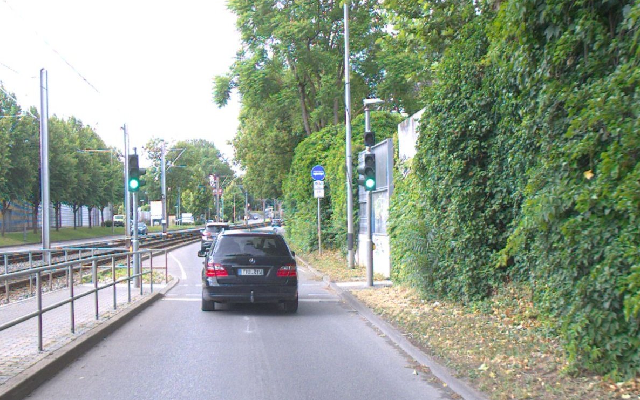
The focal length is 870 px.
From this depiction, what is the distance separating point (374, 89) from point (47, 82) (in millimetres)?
21779

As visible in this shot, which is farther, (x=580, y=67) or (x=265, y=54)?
(x=265, y=54)

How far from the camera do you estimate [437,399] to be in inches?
318

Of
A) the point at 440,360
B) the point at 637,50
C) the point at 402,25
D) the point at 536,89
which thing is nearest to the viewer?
the point at 637,50

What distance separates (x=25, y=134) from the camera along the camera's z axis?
254 ft

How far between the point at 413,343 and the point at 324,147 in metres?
25.4

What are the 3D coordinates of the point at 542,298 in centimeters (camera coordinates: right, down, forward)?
(285, 120, 1137)

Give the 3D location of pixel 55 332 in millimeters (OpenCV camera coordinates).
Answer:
(-3592, 1712, 11624)

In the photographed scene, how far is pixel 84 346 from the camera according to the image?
33.5 ft

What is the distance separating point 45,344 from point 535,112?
604 cm

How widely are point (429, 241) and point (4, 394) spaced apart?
933 centimetres

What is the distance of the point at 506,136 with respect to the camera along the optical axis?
12.9 metres

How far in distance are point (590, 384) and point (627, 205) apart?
74.0 inches

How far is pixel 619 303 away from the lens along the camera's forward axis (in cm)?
704

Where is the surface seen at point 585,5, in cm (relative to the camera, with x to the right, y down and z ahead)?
(209, -146, 707)

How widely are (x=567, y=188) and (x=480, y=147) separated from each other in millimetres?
6018

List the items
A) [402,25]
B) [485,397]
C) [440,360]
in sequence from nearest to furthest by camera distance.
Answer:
[485,397], [440,360], [402,25]

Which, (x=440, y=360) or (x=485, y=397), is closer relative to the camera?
(x=485, y=397)

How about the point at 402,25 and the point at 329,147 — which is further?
the point at 329,147

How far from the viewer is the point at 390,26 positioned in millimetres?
17811

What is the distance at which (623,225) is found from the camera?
6.92 meters

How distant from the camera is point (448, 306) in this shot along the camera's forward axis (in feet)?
46.9

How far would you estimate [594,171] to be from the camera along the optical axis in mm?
7707
